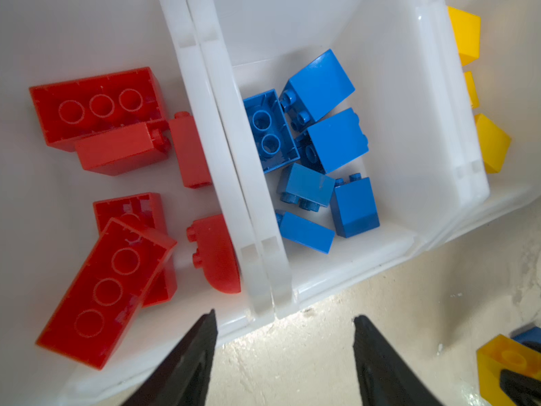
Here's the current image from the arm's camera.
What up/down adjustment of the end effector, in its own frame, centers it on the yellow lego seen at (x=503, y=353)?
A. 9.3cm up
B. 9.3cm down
B
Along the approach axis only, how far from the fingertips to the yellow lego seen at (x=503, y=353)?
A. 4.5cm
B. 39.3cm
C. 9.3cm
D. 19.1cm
A
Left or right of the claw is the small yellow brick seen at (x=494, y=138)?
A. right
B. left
A
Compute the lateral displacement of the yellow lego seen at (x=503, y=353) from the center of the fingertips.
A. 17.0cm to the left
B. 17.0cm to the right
B
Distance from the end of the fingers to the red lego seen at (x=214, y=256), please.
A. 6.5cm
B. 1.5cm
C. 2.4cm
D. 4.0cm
A
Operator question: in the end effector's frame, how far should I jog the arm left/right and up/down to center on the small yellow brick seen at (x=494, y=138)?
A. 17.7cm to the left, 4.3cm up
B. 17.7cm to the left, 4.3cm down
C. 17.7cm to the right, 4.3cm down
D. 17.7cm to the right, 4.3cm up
D
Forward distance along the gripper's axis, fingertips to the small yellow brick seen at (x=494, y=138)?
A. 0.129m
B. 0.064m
A
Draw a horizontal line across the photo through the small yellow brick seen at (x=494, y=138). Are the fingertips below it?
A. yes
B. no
A
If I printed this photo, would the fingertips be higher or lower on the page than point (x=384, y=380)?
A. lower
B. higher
B
